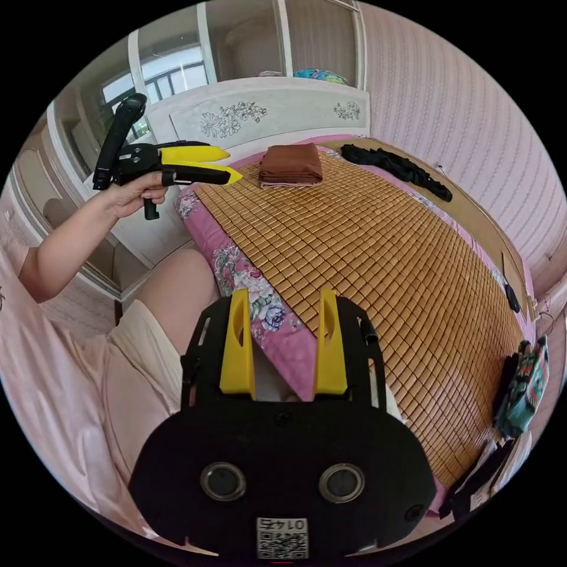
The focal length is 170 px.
1. How far does the camera sit from the pink floral bedsheet at pixel [260, 300]? Report lengths in mm. Use a full sentence.
The depth of the pink floral bedsheet at pixel [260, 300] is 378 millimeters.
2. Tell me the distance between the camera and the woven bamboo mat at pixel [378, 247]. Report lengths in mm. Use a full sentence.
The woven bamboo mat at pixel [378, 247] sits 436 millimeters from the camera.
3. Can you tell me whether point [222, 188] or point [325, 215] is closer to the camera? Use a full sentence.
Comparing how far point [222, 188] and point [325, 215] are from the camera, the nearer is point [325, 215].
4. What distance is there between the pink floral bedsheet at pixel [260, 300] and the woven bamboo mat at pixel [378, 247]? Report lengths in mm. Use a full sentence.
The estimated distance from the woven bamboo mat at pixel [378, 247] to the pink floral bedsheet at pixel [260, 300] is 370 millimeters.
5. What's the depth of point [380, 172] in this frame? Report lengths in mm. Tell me briefly.
In camera coordinates, point [380, 172] has a depth of 687 millimeters.
